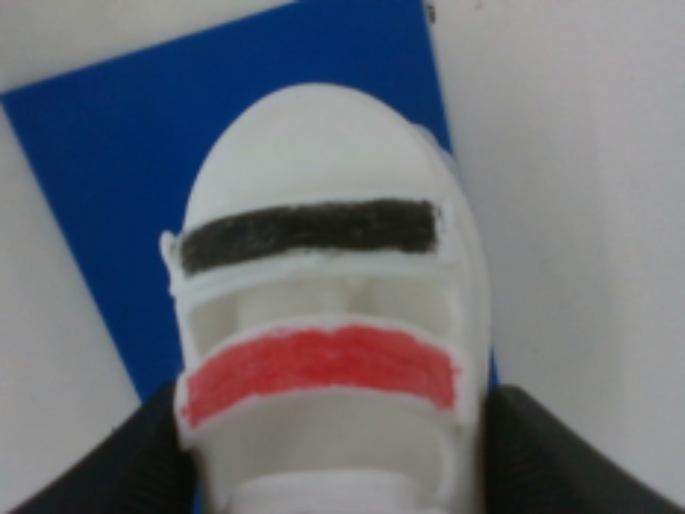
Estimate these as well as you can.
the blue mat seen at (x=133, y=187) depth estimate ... 15.7 cm
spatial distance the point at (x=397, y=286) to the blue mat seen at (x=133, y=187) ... 8.7 cm
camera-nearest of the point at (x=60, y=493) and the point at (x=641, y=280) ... the point at (x=60, y=493)
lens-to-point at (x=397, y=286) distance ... 9.7 cm
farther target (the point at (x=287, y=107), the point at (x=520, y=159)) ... the point at (x=520, y=159)
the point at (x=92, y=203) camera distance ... 15.6 cm
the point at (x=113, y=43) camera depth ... 14.7 cm
